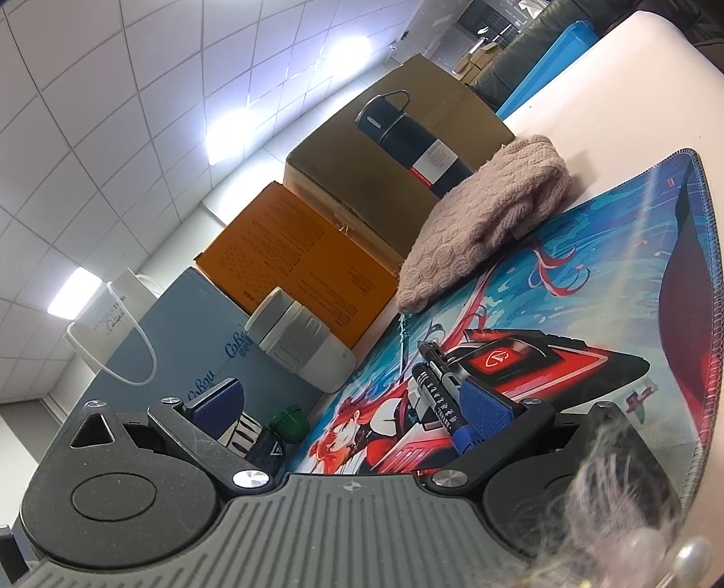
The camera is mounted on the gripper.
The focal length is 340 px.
> How far back from the pink knitted cloth located at (484, 217) is the spot at (344, 313) along the optical axis?
Approximately 0.271 m.
> So how much further back is the spot at (275, 293) than the printed desk mat located at (588, 290), then?
Approximately 0.267 m.
> How far away from the viewer does the grey flask located at (301, 337) sit?
Approximately 0.418 m.
> Report the depth value at the spot at (336, 202).
Approximately 0.510 m.
> I need to know: is the spot at (312, 192) over 0.7 m from the camera? (Y/N)
N.
> Identify the one closer to the camera: the spot at (241, 363) or the spot at (508, 219).
The spot at (508, 219).
> depth of the spot at (296, 14)
Approximately 2.289 m.
